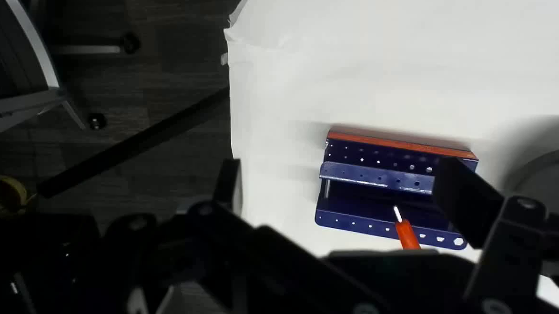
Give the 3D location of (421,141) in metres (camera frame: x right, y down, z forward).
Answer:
(0.193, -0.022, 0.472)

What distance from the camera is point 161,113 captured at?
157.5 cm

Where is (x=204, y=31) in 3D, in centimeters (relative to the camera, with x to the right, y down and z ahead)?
(-30.0, -50.0, 141.0)

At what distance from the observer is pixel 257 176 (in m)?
0.54

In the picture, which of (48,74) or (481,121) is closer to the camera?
(481,121)

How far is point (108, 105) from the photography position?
5.295 feet

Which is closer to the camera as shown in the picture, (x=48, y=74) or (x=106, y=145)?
(x=48, y=74)

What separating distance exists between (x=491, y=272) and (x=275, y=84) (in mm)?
429

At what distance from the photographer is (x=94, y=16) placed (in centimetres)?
149.1

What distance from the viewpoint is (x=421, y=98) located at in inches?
17.79

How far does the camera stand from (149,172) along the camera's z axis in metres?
1.74

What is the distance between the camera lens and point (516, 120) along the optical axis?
17.28 inches

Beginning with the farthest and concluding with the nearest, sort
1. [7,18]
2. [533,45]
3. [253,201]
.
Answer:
[7,18] → [253,201] → [533,45]

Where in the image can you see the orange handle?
(407, 234)

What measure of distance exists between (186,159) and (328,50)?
4.352ft

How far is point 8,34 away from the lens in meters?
1.18

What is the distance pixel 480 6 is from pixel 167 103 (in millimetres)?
1360

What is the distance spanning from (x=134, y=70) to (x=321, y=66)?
1.29 metres
